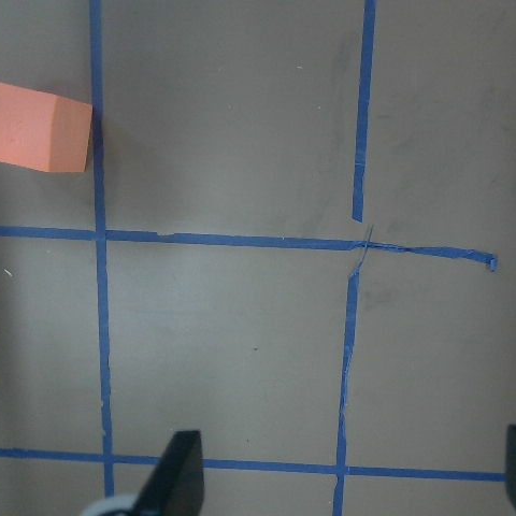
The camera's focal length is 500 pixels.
1. Where along the depth axis is the orange block, counting from the camera, in inches? Leave out the unit.
15.8
2. image from the wrist: is it up or down to get on the orange block
up
3. Which direction and how far sideways to align the fingertips with the orange block, in inches? Leave out the unit. Positive means right.
-9.4
